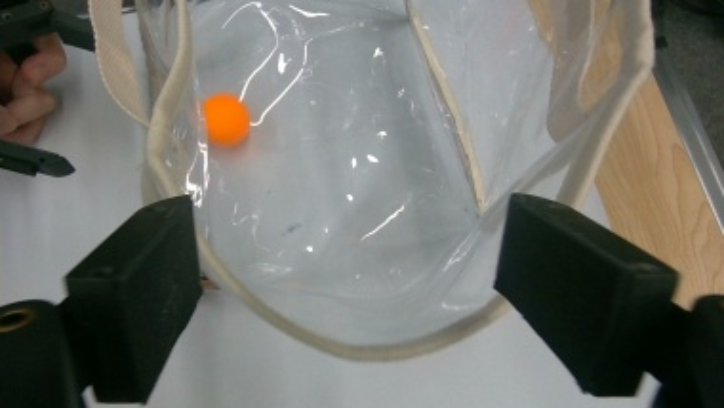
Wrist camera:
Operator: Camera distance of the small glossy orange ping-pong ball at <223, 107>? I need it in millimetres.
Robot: approx. 323 mm
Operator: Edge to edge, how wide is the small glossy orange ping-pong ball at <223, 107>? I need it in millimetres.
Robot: approx. 33 mm
